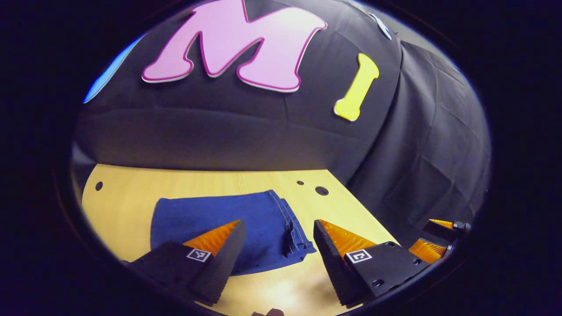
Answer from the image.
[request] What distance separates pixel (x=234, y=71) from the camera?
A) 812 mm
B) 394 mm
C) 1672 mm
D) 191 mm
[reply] D
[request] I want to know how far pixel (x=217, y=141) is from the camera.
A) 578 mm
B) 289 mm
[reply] B
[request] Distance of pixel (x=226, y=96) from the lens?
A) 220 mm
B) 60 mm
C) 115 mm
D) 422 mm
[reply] A
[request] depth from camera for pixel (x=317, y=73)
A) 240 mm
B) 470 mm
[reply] A
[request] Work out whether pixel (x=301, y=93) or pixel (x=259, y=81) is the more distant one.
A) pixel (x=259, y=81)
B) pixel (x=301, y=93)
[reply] B
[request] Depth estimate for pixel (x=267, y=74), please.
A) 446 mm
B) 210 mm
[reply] B
